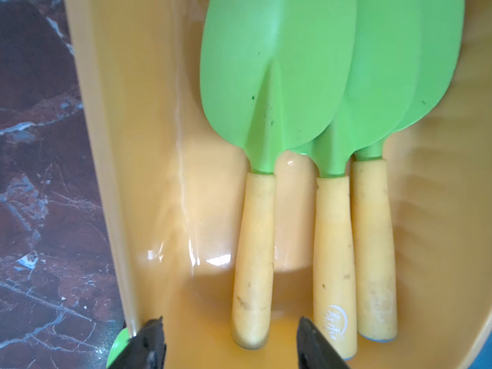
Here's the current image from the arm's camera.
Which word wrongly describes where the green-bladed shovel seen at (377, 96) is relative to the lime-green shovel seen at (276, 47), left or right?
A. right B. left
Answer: B.
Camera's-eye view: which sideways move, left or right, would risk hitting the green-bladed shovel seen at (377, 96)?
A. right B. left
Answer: A.
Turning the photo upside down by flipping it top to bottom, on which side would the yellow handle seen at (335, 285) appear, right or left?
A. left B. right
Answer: B.
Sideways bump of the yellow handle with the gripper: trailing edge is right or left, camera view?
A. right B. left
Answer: B.
